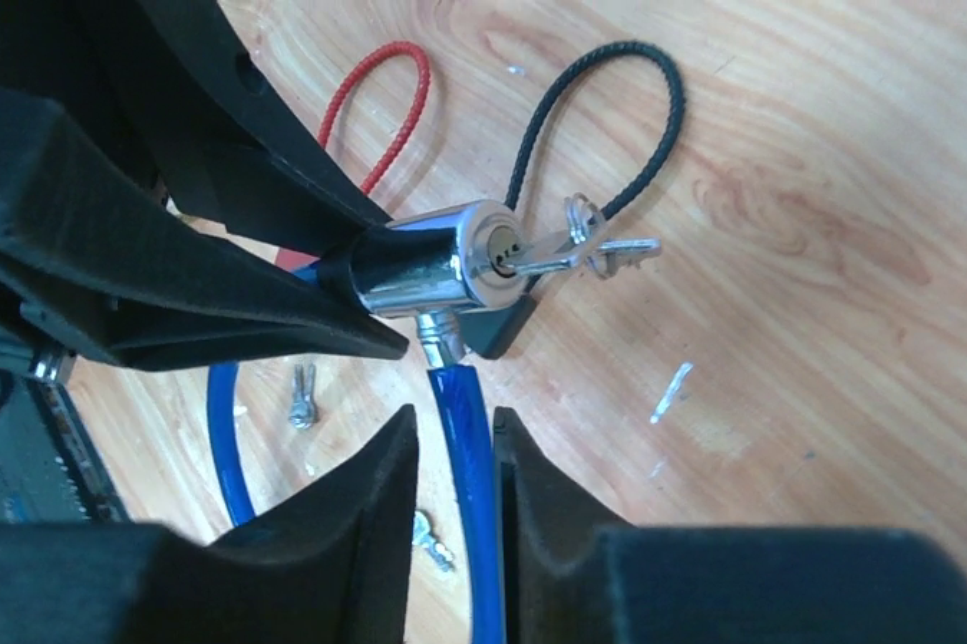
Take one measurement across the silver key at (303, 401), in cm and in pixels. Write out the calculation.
Real size ≈ 3.2 cm
Edge pixels: (303, 366), (303, 428)
Size in pixels = 428 - 366 = 62 px
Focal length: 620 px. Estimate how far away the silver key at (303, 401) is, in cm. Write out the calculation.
Depth = focal length × real size / size in pixels = 620 × 3.2 / 62 = 32.0 cm
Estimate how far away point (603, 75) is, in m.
0.25
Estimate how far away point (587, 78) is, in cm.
25.7
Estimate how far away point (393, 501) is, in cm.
11.1
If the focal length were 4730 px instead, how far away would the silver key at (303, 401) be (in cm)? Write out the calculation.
Depth = focal length × real size / size in pixels = 4730 × 3.2 / 62 = 244.1 cm
